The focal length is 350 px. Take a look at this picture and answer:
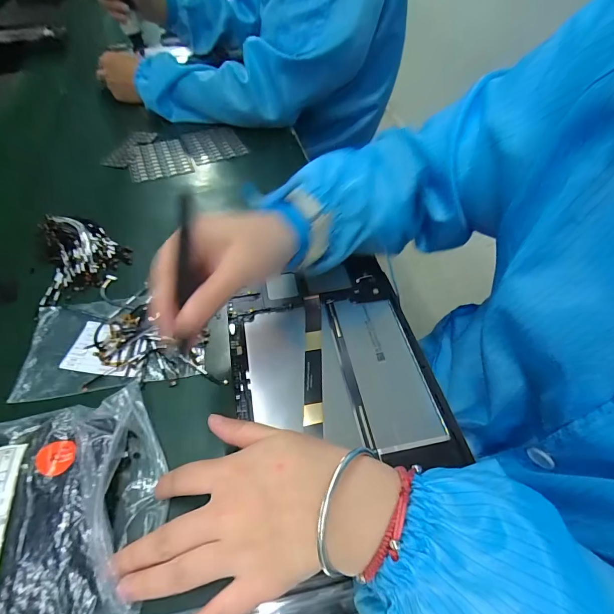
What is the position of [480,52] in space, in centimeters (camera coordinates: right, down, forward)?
(39.4, -57.6, 80.0)

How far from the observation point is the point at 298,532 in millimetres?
172

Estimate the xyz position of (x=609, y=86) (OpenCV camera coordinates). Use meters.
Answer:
(0.152, -0.111, 0.178)

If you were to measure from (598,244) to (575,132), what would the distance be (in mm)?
63

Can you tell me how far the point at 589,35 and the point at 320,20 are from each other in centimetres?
39.9

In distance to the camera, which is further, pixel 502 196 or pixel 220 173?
pixel 220 173

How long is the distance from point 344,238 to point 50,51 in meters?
1.015

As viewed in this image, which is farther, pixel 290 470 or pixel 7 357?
pixel 7 357

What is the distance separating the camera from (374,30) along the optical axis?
528 millimetres

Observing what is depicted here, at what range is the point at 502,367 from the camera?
27.9 centimetres

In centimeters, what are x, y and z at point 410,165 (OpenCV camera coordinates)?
(8.9, -12.2, 30.3)

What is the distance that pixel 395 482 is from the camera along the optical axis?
7.24 inches

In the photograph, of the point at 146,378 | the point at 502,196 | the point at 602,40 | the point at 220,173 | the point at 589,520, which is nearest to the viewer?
the point at 602,40

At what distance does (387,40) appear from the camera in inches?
22.31

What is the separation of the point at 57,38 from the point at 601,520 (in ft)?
4.128

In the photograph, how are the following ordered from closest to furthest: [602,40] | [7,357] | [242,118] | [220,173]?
[602,40] < [220,173] < [242,118] < [7,357]

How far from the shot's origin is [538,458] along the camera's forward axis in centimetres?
26.5

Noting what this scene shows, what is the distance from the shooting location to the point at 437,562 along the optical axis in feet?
0.513

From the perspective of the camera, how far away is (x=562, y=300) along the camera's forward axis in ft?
0.720

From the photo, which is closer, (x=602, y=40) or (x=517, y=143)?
(x=602, y=40)

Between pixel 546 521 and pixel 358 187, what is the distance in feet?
0.765

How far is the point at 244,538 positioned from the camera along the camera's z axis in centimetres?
17.9

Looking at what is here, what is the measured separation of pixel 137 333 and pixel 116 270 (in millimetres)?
99
